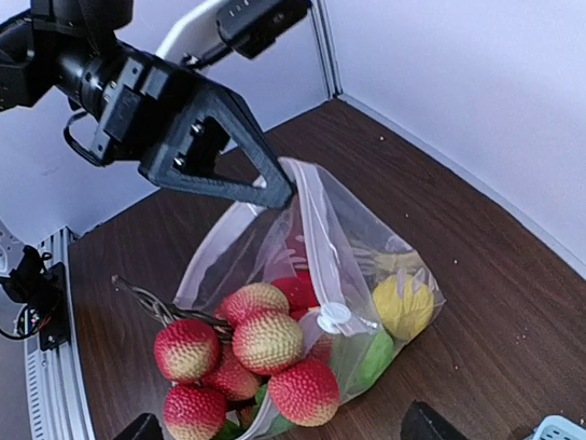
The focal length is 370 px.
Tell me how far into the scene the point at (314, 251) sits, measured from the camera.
18.2 cm
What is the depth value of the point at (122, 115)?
16.7 cm
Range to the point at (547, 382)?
33.5 cm
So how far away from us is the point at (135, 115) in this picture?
16.7 cm
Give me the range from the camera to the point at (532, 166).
46.1 cm
